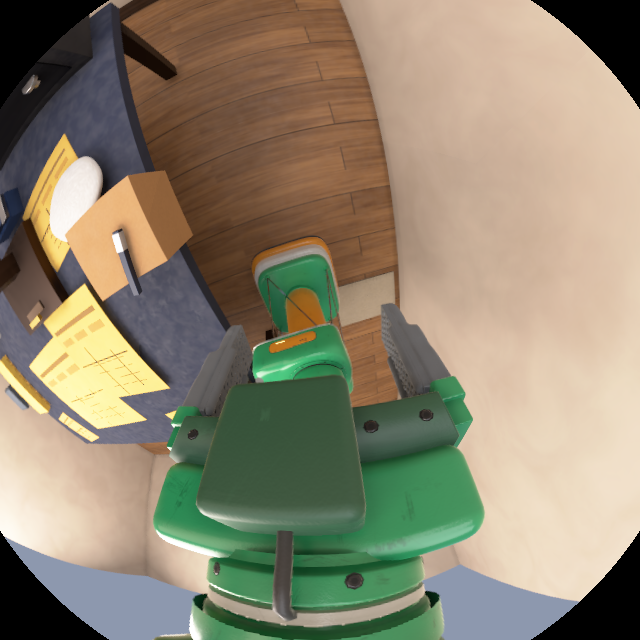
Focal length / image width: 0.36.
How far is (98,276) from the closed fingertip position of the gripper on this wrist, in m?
0.551

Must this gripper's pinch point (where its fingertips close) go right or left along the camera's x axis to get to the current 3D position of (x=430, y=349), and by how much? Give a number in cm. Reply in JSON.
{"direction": "right", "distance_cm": 5.8}

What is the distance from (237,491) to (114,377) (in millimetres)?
1186

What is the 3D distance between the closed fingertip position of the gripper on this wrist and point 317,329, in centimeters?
58.3

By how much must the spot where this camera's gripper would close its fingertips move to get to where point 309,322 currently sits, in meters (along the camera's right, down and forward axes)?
(-0.037, 0.002, 0.757)

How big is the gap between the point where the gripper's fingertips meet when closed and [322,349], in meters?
0.520

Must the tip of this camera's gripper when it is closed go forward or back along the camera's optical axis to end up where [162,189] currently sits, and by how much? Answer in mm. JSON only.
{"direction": "forward", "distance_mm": 228}

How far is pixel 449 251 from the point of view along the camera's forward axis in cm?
88.1

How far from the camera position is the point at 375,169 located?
1.109 m

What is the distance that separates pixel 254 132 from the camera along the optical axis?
2.892 feet

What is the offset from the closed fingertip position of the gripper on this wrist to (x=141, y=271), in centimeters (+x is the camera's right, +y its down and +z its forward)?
(-37.3, -11.1, 22.2)

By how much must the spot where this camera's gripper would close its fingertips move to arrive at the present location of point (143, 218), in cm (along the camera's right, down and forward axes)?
(-33.1, -20.1, 16.2)

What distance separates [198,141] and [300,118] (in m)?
0.548

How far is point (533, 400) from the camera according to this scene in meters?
0.530

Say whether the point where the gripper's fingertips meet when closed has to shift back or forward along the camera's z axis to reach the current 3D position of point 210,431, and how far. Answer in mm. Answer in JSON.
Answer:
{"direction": "back", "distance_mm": 91}

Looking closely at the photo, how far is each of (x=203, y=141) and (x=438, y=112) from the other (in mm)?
1105

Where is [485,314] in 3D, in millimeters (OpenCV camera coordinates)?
(659, -22, 756)

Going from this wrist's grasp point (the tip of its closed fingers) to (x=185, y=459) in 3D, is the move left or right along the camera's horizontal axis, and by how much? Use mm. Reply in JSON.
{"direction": "left", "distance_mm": 39}

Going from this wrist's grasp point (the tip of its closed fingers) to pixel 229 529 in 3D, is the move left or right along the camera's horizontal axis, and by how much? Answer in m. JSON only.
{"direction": "left", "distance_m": 0.018}

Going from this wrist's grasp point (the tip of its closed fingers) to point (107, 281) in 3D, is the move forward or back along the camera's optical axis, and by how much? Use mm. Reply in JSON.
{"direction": "forward", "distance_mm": 207}
